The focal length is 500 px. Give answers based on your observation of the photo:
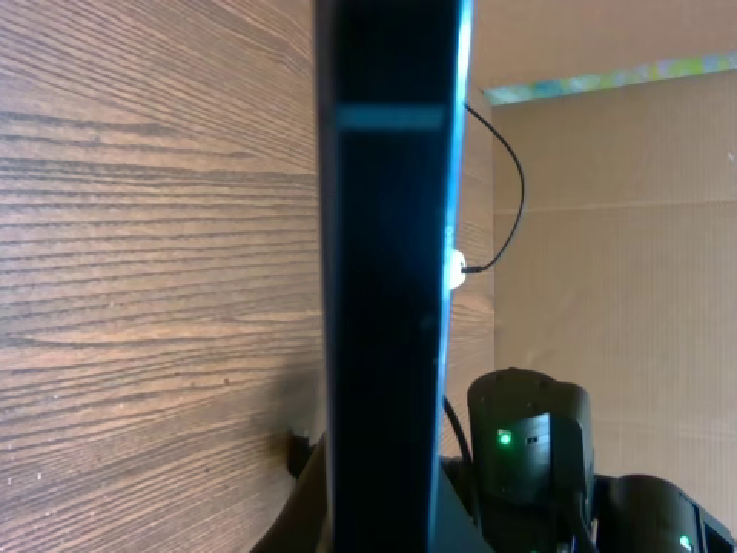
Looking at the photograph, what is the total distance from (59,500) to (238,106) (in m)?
0.265

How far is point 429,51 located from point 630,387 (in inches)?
37.59

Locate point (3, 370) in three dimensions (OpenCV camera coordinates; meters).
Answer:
(-0.164, 0.043, 0.228)

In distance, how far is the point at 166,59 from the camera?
12.15 inches

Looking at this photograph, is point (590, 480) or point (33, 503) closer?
point (33, 503)

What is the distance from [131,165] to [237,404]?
0.174m

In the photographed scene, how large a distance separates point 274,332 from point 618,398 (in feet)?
2.366

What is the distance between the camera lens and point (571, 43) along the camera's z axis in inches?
29.71

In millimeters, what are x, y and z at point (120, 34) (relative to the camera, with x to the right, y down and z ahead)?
(-139, -135, 282)

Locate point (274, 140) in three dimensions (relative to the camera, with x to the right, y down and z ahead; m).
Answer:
(-0.074, -0.107, 0.396)

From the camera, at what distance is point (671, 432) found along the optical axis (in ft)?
2.701

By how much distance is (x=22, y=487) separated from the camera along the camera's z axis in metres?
0.234

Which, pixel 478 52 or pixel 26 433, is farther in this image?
pixel 478 52

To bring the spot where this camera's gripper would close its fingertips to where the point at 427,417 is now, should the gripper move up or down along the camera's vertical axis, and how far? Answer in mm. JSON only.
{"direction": "up", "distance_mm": 18}

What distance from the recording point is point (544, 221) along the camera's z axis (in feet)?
3.064

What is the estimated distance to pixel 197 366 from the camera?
32.6cm

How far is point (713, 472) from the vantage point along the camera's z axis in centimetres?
79.3

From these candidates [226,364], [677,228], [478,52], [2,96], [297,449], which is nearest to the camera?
[2,96]

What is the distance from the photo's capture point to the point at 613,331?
871 mm

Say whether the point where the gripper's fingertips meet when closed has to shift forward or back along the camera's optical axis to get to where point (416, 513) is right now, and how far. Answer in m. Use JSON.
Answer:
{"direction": "back", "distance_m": 0.033}

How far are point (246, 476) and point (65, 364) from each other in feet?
0.531

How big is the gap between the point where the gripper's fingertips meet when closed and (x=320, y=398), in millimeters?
360

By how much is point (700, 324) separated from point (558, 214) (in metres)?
0.303

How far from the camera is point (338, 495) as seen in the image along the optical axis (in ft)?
0.203

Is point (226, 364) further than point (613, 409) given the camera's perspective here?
No

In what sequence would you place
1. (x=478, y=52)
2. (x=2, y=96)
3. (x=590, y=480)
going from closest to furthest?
(x=2, y=96) → (x=590, y=480) → (x=478, y=52)

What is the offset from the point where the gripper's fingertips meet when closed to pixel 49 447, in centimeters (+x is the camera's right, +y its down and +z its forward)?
(-15.6, 4.9, 15.0)
